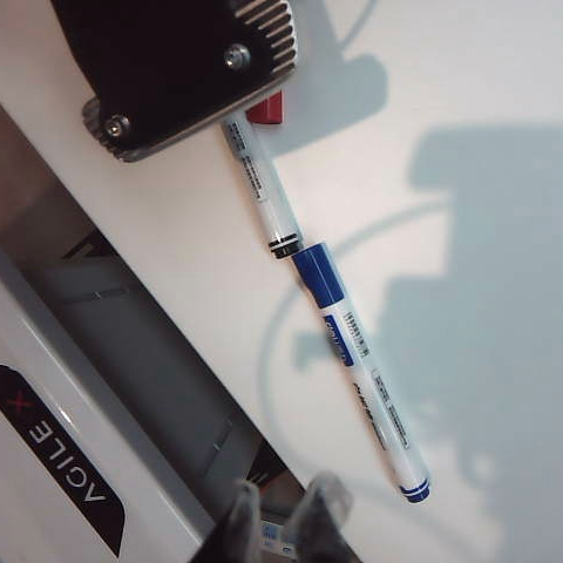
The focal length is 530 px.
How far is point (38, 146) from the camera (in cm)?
29.2
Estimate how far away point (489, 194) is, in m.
0.26
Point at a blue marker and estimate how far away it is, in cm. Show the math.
Pixel: (319, 275)
Edges: (307, 249), (421, 500)
Size in pixels = √((421 - 307)² + (500 - 249)²) = 276 px
Actual size ≈ 14.8 cm
Depth = focal length · actual size / size in pixels = 530 · 14.8 / 276 = 28.4 cm
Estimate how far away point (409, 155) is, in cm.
26.5
